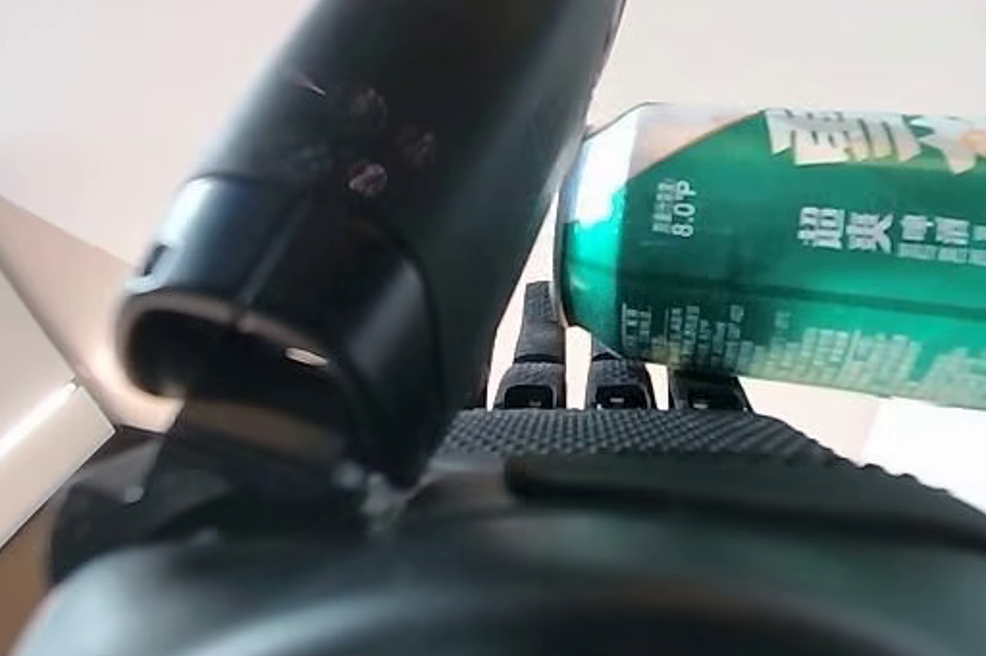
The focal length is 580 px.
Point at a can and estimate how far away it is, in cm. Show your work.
Location: (877, 276)
Edge pixels: (875, 392), (894, 114)
Apparent size = sqrt((894 - 875)^2 + (392 - 114)^2) = 279 px
Real size: about 5.7 cm
Depth = focal length * real size / apparent size = 580 * 5.7 / 279 = 11.8 cm
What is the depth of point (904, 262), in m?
0.11
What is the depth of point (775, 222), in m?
0.11
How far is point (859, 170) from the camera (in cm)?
11.1
